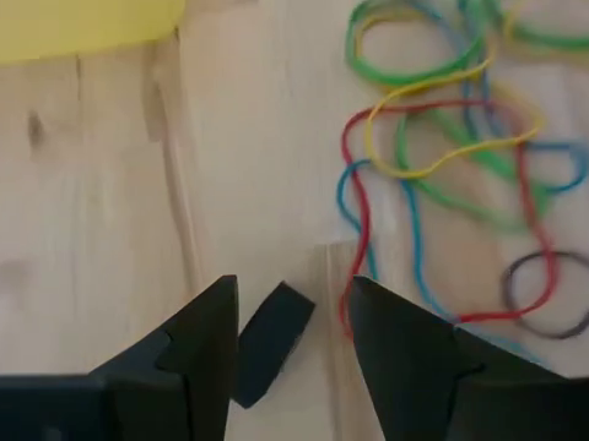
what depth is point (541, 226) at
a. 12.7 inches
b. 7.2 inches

b

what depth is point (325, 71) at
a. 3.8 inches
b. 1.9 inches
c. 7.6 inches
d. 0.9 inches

c

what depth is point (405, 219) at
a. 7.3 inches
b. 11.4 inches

a

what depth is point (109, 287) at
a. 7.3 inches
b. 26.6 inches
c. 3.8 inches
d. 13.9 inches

a

